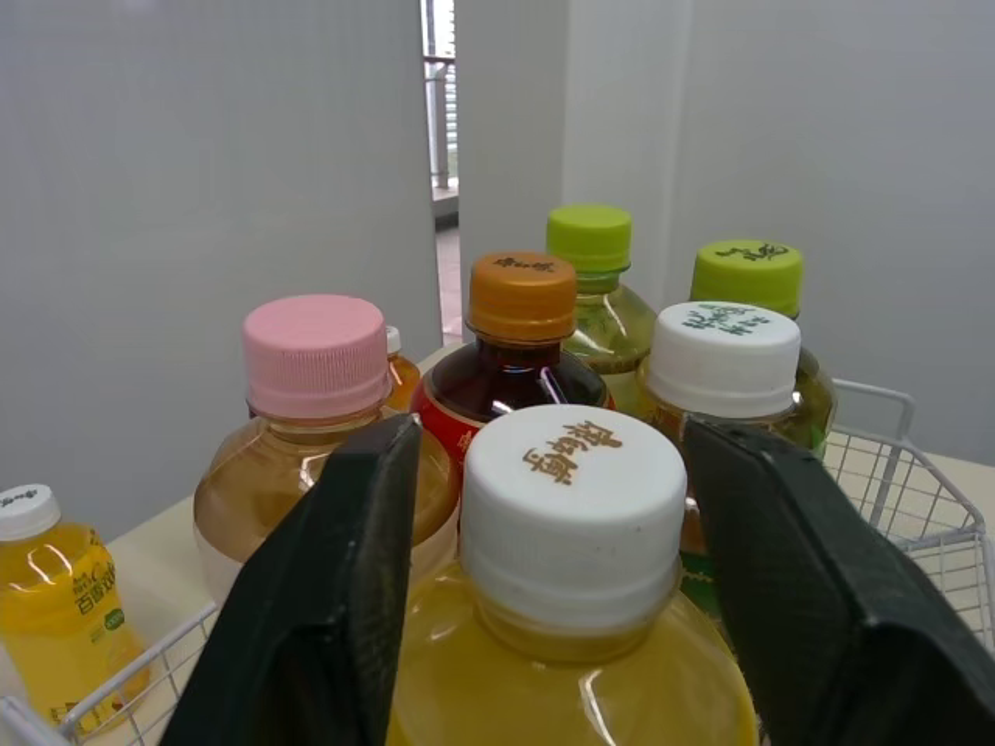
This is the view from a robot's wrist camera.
Operator: Please report the distance between the lens and the white cap at (x=576, y=490).
[A] 8 centimetres
[B] 5 centimetres
Robot: [A]
Operator: will need to grip the white cap at (x=576, y=490), how wide is it
[A] 5 centimetres
[B] 9 centimetres
[C] 3 centimetres
[D] 16 centimetres
Robot: [C]
Operator: Which sits closer to the camera, the pink-capped bottle at (x=316, y=348) or the yellow bottle at (x=67, y=636), in this frame?
[A] the yellow bottle
[B] the pink-capped bottle
Robot: [B]
Operator: Give the 3D distance separating the yellow bottle at (x=67, y=636) and the pink-capped bottle at (x=316, y=348).
[A] 28 centimetres
[B] 13 centimetres
[C] 58 centimetres
Robot: [A]
